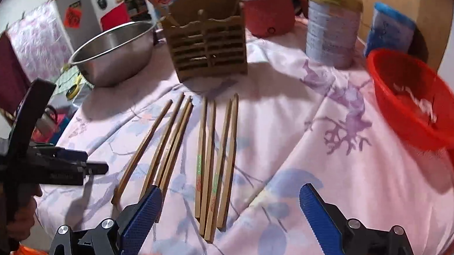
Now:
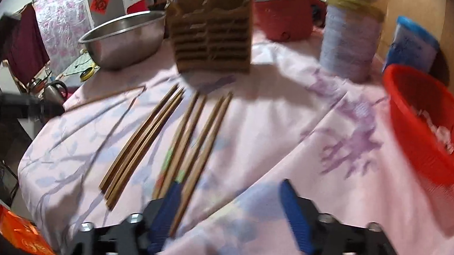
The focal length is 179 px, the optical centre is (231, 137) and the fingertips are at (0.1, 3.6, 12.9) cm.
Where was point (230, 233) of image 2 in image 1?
[270, 214]
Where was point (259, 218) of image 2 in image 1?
[289, 197]
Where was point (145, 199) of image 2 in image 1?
[188, 204]
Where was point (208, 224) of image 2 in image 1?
[250, 211]
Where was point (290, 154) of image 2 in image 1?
[300, 142]
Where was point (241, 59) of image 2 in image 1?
[239, 62]
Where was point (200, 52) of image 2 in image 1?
[200, 60]
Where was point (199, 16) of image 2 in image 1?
[197, 27]
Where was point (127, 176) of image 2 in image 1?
[164, 188]
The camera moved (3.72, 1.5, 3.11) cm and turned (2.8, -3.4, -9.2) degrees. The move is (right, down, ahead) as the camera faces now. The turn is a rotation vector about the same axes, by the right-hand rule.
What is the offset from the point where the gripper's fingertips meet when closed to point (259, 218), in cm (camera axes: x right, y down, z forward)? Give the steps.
Match in image 1: (289, 197)
Lens distortion: too large to triangulate
Depth by eye ≈ 14.3 cm
Right of the camera ≈ 2.5 cm
Down from the camera ≈ 7.1 cm
Offset = (right, down, depth) - fingertips = (2.5, 7.1, 14.3) - (0.1, 3.6, 12.9) = (2.4, 3.5, 1.4) cm
Between the fingers? no
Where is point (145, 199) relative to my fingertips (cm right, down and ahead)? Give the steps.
Match in image 1: (188, 204)
Lens distortion: too large to triangulate
Depth by eye ≈ 15.7 cm
Right of the camera ≈ -8.6 cm
Down from the camera ≈ 6.2 cm
Offset = (right, down, depth) - fingertips = (-8.6, 6.2, 15.7) - (0.1, 3.6, 12.9) = (-8.7, 2.6, 2.8) cm
Between the fingers? no
